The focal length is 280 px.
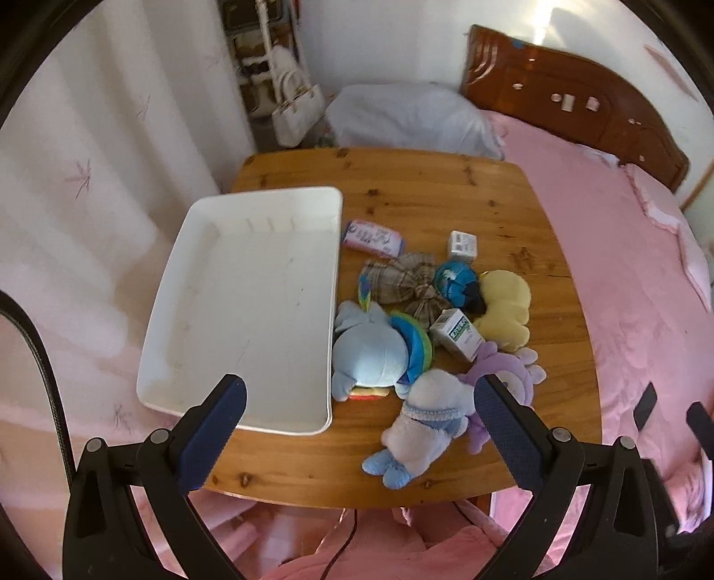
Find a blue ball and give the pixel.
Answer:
(455, 280)

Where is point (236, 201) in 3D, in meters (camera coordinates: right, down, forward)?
(-0.190, -0.150, 0.378)

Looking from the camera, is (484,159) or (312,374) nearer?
(312,374)

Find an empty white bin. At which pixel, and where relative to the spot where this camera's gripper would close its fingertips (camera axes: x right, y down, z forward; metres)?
(250,312), offset (-0.157, -0.014, 0.245)

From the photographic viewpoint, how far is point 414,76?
78.8 cm

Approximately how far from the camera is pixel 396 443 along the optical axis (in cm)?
27.1

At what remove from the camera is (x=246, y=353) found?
13.79 inches

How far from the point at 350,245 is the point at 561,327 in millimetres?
380

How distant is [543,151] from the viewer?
0.729 meters

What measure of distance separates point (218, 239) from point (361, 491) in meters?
0.451

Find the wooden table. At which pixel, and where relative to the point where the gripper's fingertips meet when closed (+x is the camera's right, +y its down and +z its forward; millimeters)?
[446, 196], offset (171, -231, 353)

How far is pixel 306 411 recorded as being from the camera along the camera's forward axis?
0.318 meters

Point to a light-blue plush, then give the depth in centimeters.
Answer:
(371, 353), 28.8 centimeters

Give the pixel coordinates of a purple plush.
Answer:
[504,375]

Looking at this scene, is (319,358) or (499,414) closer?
(499,414)

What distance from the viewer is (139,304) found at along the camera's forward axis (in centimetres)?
34.5

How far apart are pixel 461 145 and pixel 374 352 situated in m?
0.718

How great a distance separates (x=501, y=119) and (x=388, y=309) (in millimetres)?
939

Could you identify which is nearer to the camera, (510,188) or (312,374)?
(312,374)

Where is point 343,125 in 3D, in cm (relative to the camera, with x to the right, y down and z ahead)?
(-4.4, -50.5, 68.6)

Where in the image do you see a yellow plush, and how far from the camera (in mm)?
[507,307], 327 mm

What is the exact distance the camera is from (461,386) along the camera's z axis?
27.4 cm

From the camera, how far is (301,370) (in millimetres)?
342
